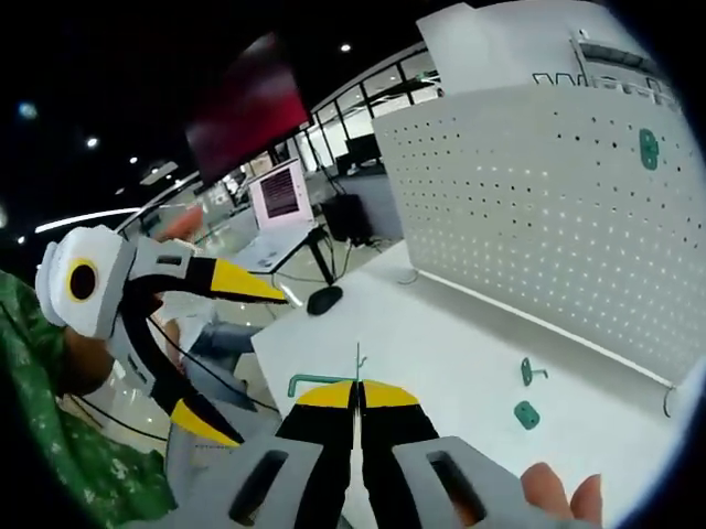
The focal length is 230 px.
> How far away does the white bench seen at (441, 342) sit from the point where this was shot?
37.2 cm
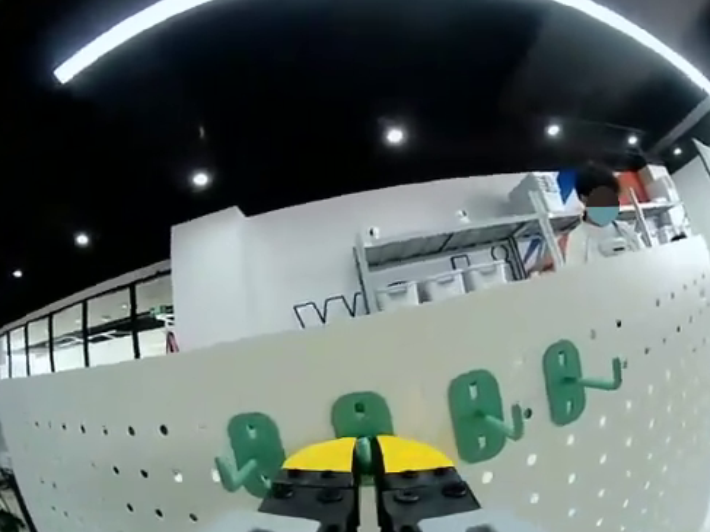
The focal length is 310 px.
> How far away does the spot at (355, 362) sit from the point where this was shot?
12.7 cm
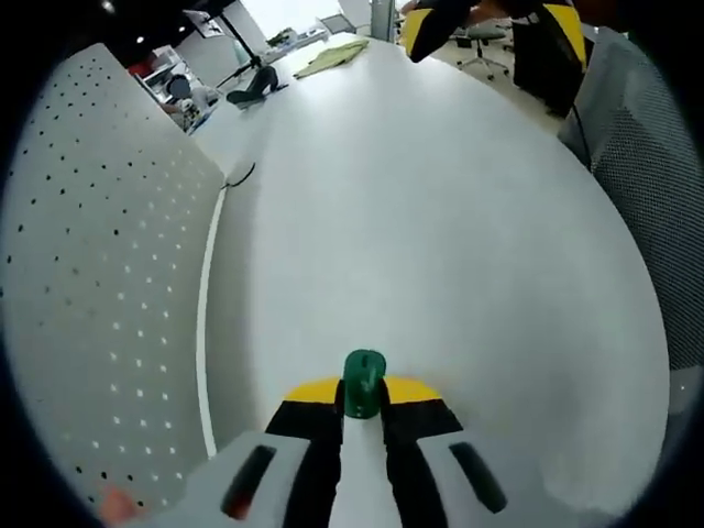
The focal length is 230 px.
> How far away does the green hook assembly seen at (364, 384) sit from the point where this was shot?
11.7 cm
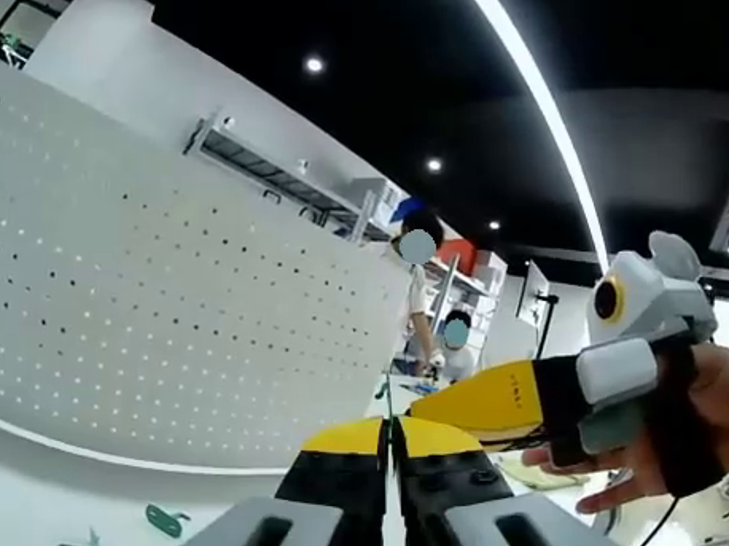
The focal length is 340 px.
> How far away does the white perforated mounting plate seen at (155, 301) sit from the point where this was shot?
31.1 cm
